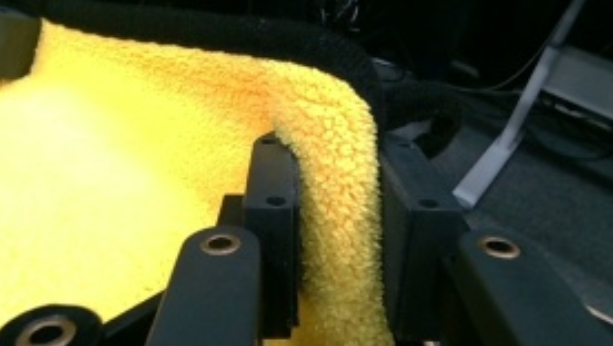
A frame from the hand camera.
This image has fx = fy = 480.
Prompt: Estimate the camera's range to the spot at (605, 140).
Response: 170.0 cm

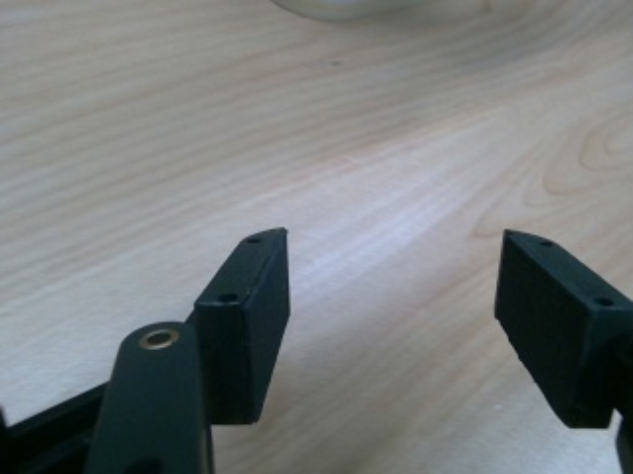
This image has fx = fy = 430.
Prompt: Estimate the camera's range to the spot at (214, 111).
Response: 17.5 cm

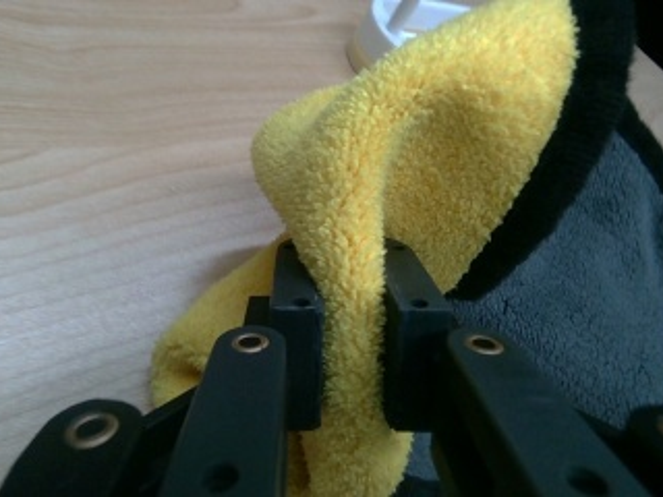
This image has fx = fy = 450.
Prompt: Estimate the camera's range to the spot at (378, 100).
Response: 8.5 cm

